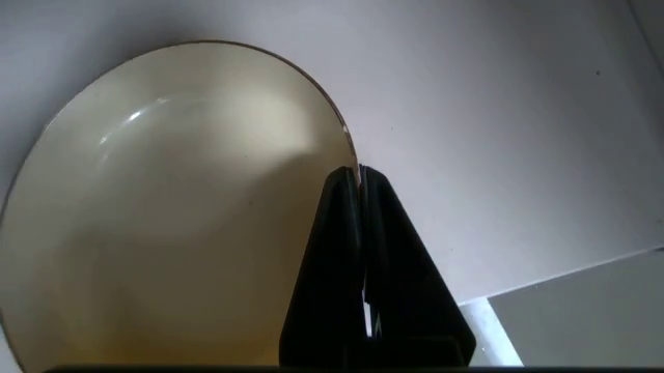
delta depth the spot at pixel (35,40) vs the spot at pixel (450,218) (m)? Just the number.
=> 0.025
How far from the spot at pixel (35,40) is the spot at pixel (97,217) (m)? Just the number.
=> 0.115
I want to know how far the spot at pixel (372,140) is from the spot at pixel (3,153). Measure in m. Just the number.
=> 0.191
